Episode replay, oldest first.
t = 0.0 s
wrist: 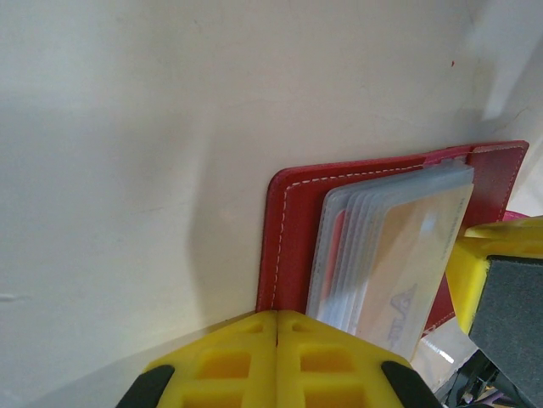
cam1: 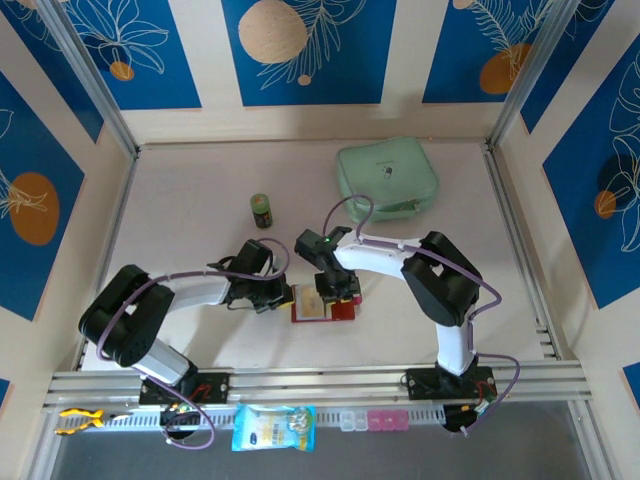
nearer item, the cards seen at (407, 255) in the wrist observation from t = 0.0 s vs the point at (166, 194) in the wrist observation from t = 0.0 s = point at (166, 194) in the wrist observation from t = 0.0 s
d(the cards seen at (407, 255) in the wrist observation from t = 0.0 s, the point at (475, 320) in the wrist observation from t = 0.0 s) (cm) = 5.2
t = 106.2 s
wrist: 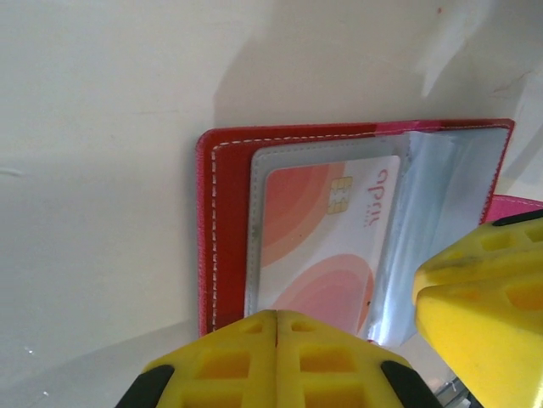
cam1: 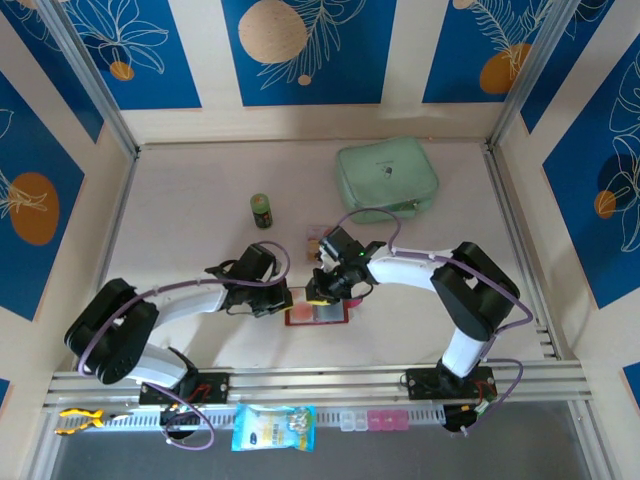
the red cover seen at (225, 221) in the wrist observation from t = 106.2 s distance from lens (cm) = 8.2
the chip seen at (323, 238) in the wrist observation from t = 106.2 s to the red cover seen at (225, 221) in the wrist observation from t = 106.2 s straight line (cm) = 3.5
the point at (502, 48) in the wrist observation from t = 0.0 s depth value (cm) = 12.2
